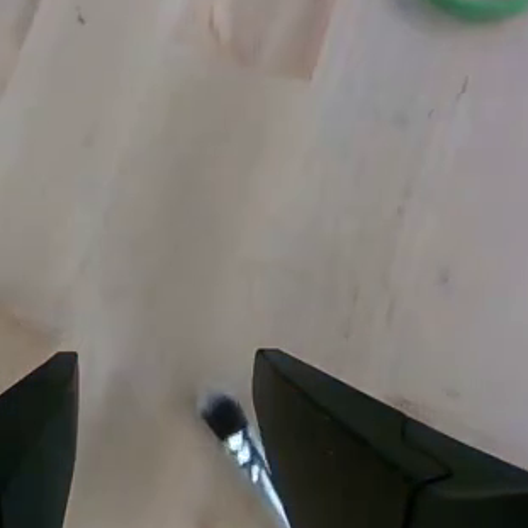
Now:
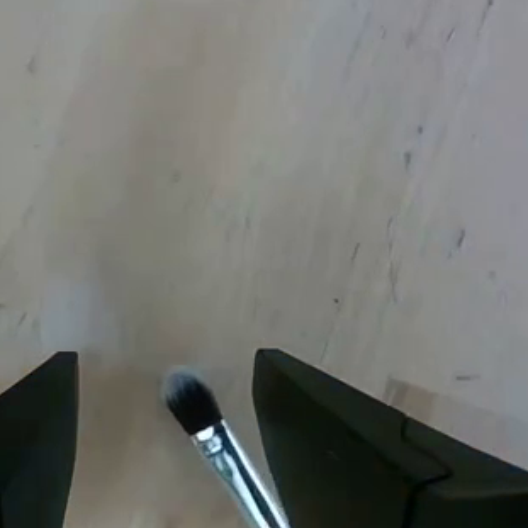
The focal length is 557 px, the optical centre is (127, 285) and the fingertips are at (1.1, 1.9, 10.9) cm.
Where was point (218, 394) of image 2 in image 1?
[244, 408]
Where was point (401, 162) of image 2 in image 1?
[395, 214]
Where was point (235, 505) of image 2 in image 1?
[262, 506]
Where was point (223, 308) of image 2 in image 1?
[247, 335]
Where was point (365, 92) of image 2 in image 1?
[364, 161]
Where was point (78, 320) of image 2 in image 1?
[125, 345]
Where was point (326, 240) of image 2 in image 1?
[334, 279]
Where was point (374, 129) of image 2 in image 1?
[371, 190]
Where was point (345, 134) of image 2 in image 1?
[347, 194]
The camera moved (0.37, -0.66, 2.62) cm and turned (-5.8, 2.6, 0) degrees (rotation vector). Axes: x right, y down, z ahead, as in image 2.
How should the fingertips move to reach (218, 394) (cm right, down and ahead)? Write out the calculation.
In image 1: (244, 408)
Lens distortion: small
With the camera's turn undone = (244, 408) rotated by (5.8, -2.6, 0) degrees = (216, 349)
Disparity in y = 349 - 394 = -45 px
Pixels from centre = 349 - 285 = 64 px
Depth = (focal length * move down - pixels from centre * move ahead) / disparity = (557 * (-0.66) - 64 * 2.62) / (-45) = (-367.62 - 167.68) / (-45) = -535.3 / (-45) = 11.9 cm
Right of the camera = (x - centre x) * depth / focal length = (218 - 127) * 11.9 / 557 = 1.9 cm
Down from the camera = (y - centre y) * depth / focal length = (394 - 285) * 11.9 / 557 = 2.3 cm
Offset = (right, down, depth) - fingertips = (1.9, 2.3, 11.9) - (1.1, 1.9, 10.9) = (0.8, 0.4, 1.0) cm
Between the fingers? maybe
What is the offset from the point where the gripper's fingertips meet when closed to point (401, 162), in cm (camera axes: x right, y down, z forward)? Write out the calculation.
In image 1: (395, 214)
Lens distortion: small
With the camera's turn undone = (395, 214) rotated by (5.8, -2.6, 0) degrees = (369, 158)
Disparity in x = 369 - 401 = -32 px
Pixels from centre = 369 - 127 = 242 px
Depth = (focal length * move right - pixels from centre * move ahead) / disparity = (557 * 0.37 - 242 * 2.62) / (-32) = (206.09 - 634.04) / (-32) = -427.95 / (-32) = 13.4 cm
Right of the camera = (x - centre x) * depth / focal length = (401 - 127) * 13.4 / 557 = 6.6 cm
Down from the camera = (y - centre y) * depth / focal length = (162 - 285) * 13.4 / 557 = -3.0 cm
Offset = (right, down, depth) - fingertips = (6.6, -3.0, 13.4) - (1.1, 1.9, 10.9) = (5.5, -4.9, 2.5) cm
Between the fingers? no
